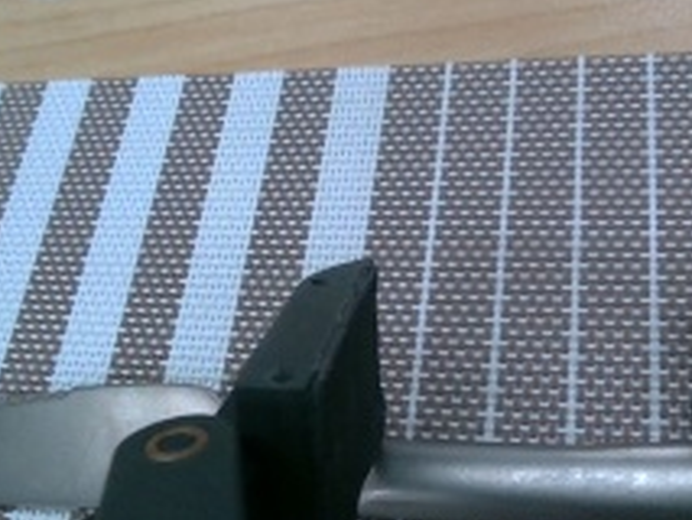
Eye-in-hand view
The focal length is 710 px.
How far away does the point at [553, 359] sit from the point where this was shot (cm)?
About 11.0 cm.
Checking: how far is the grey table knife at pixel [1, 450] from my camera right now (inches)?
About 5.1 in.
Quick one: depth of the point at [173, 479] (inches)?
About 2.6 in.
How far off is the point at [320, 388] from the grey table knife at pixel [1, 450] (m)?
About 0.082 m.
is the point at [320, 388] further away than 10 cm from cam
No.
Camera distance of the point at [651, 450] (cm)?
About 9.2 cm.
